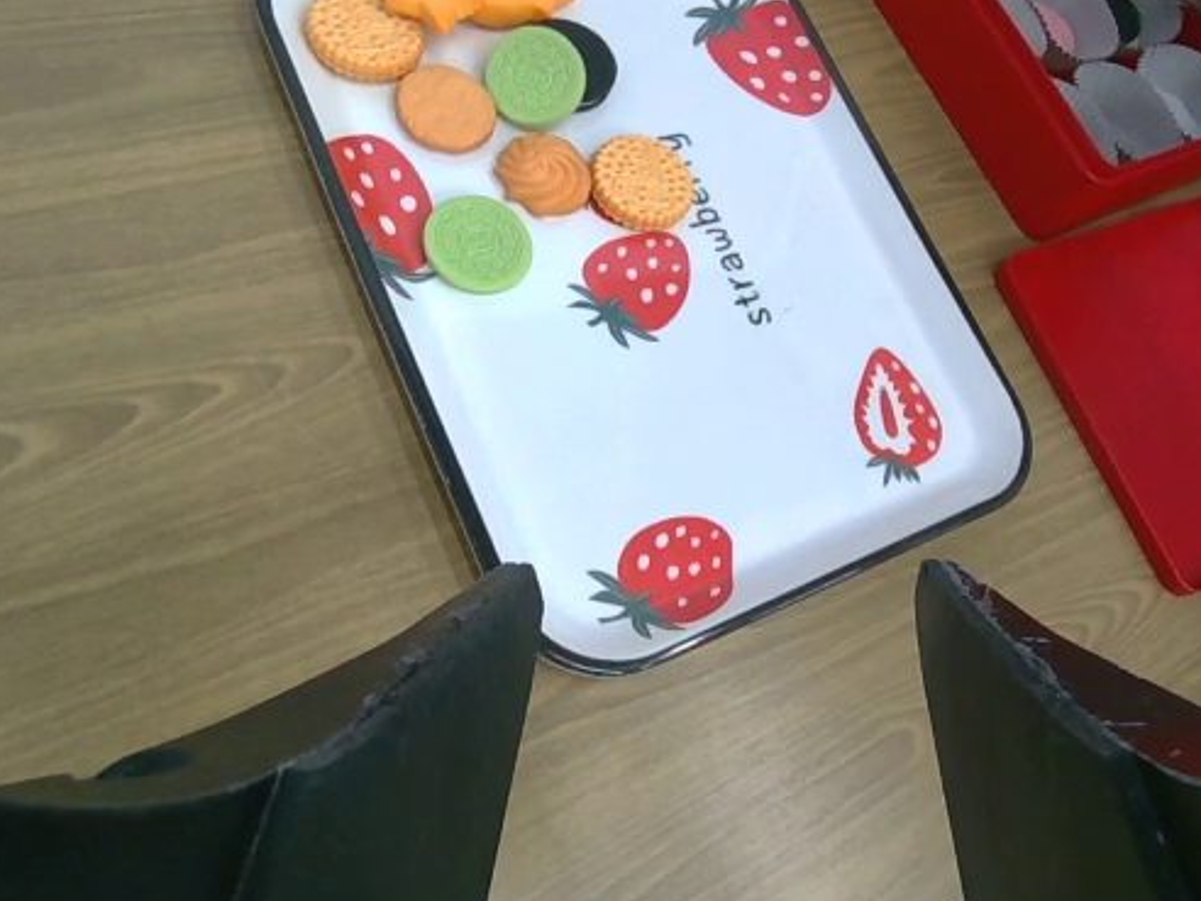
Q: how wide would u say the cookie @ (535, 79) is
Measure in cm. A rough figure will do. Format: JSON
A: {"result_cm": 4}
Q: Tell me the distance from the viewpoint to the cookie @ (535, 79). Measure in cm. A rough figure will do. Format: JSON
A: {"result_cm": 43}
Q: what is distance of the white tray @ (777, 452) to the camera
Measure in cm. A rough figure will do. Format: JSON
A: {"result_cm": 42}
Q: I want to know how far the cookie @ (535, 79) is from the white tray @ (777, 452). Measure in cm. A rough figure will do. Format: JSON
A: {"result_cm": 20}
